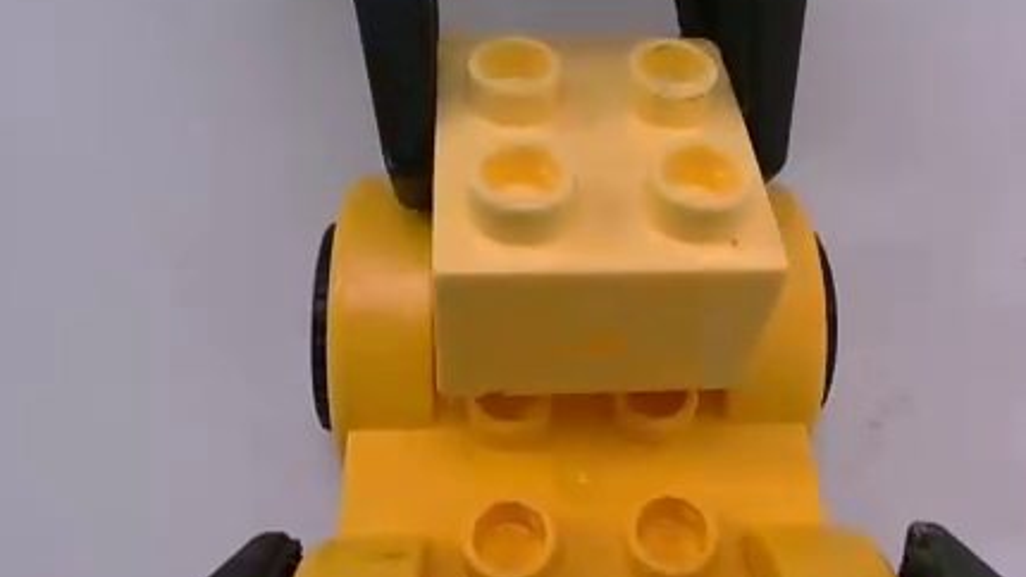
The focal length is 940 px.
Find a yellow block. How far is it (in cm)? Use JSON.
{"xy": [607, 253], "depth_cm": 8.5}
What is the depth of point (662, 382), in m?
0.095
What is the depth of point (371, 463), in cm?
10.0
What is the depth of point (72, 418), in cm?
12.3
